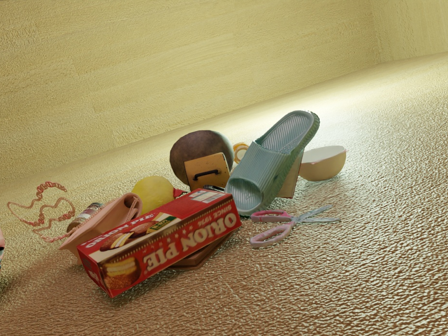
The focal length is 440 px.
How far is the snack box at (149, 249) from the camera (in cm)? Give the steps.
Edge pixels: (87, 274), (234, 201)
Real span ≈ 25.7 cm
Span in the image = √((234 - 87)² + (274 - 201)²) = 164 px
Depth = focal length × real span / span in the image = 440 × 25.7 / 164 = 69.0 cm
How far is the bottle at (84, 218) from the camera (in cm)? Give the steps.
Edge pixels: (66, 231), (100, 202)
Real span ≈ 9.9 cm
Span in the image = √((100 - 66)² + (231 - 202)²) = 45 px
Depth = focal length × real span / span in the image = 440 × 9.9 / 45 = 96.8 cm
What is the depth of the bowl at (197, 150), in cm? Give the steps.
Edge pixels: (170, 166), (231, 145)
Real span ≈ 15.9 cm
Span in the image = √((231 - 170)² + (166 - 145)²) = 65 px
Depth = focal length × real span / span in the image = 440 × 15.9 / 65 = 107.6 cm
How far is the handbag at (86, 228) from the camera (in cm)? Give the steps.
Edge pixels: (6, 205), (142, 205)
Real span ≈ 24.2 cm
Span in the image = 142 - 6 = 136 px
Depth = focal length × real span / span in the image = 440 × 24.2 / 136 = 78.3 cm
